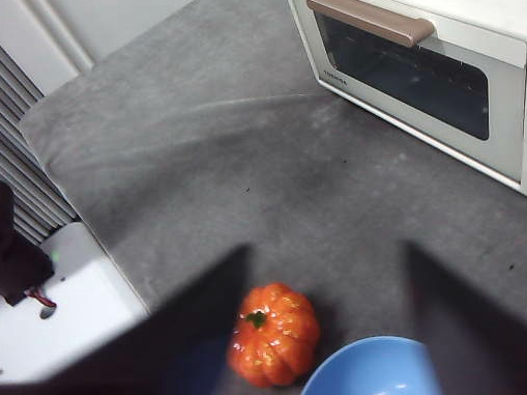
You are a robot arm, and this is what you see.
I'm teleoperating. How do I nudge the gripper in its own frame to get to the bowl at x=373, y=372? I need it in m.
right: 0.037 metres / down: 0.224 metres / forward: 0.170 metres
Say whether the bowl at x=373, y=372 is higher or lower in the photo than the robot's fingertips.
lower
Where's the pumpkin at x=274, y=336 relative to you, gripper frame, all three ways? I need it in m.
left: 0.040 metres / down: 0.207 metres / forward: 0.191 metres
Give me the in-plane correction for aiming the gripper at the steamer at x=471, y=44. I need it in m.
right: 0.112 metres / up: 0.015 metres
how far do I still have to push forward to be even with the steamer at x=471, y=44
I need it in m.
about 0.256 metres
